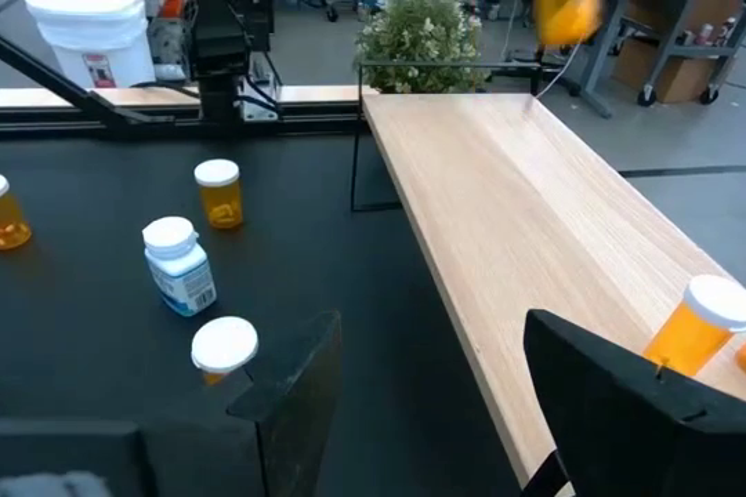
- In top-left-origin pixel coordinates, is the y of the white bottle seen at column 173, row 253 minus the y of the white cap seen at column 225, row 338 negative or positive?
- negative
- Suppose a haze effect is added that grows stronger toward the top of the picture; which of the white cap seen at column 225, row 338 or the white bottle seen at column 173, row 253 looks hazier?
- the white bottle
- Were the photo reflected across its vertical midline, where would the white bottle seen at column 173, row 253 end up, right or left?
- right
